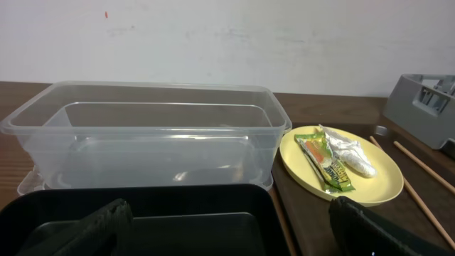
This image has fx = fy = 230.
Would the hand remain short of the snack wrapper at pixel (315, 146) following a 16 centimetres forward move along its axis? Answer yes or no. yes
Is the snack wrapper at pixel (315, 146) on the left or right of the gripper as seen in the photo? right
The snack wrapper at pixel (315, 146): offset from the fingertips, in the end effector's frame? right: 15.1 centimetres; down: 13.4 centimetres; forward: 28.0 centimetres
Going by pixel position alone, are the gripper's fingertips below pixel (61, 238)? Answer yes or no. no
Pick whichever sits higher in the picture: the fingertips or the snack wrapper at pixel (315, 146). the snack wrapper at pixel (315, 146)
